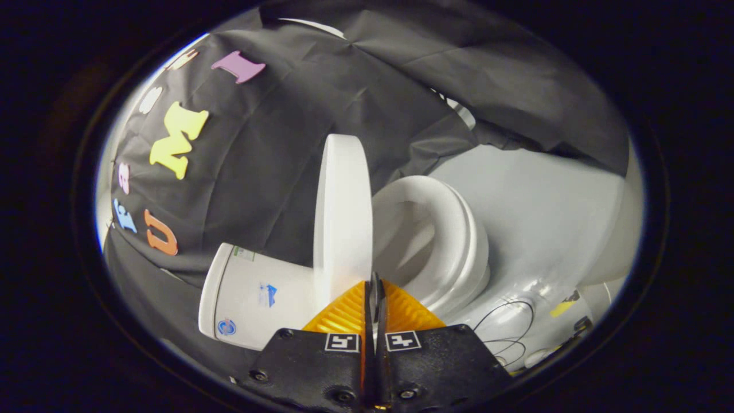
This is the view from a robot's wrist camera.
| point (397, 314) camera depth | 9.2 centimeters. |
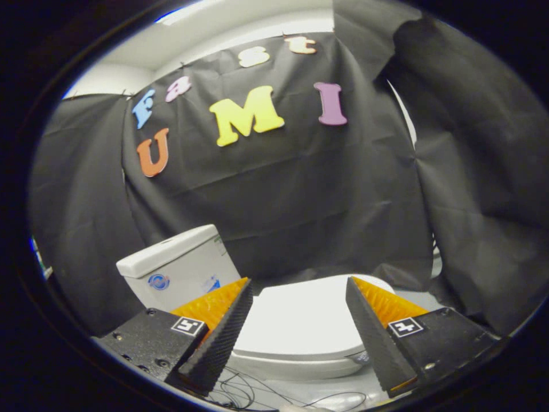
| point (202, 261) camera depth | 50.0 centimeters. |
